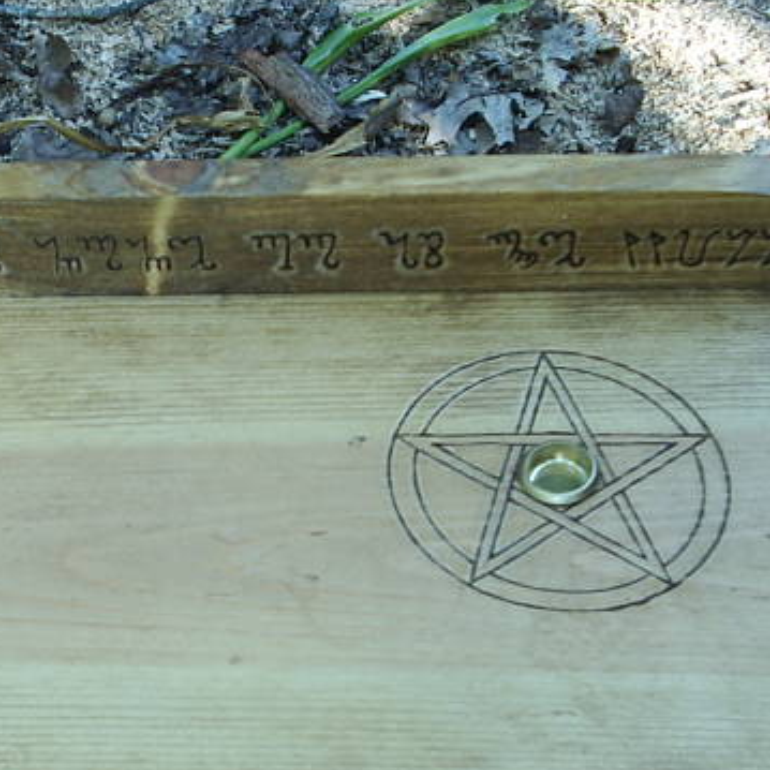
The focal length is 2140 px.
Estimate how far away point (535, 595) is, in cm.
108.3
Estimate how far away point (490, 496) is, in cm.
112.0
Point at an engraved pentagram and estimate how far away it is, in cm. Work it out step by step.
Position in the image: (586, 532)
Edges: (389, 455), (728, 507)
Span in the image = sqrt((728 - 389)**2 + (507 - 455)**2) = 343 px
Real span ~ 18.0 cm
Distance = focal length * real span / span in the image = 2140 * 18.0 / 343 = 112.3 cm
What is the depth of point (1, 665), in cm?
107.1
